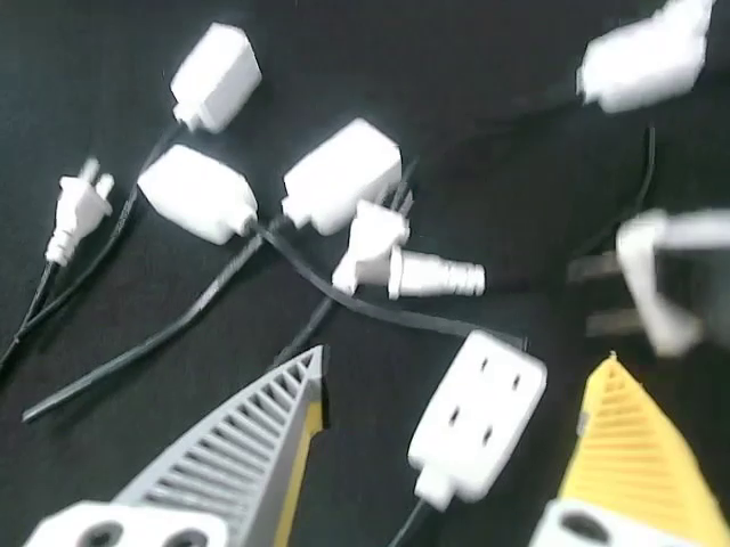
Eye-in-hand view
Is point x=716, y=480 less than 10 cm away from where the picture was taken? -> no
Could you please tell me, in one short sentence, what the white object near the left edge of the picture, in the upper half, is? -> It is a white two-prong electrical plug.
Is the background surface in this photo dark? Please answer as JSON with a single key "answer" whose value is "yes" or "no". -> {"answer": "yes"}
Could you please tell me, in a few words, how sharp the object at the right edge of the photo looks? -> Blurry and out of focus.
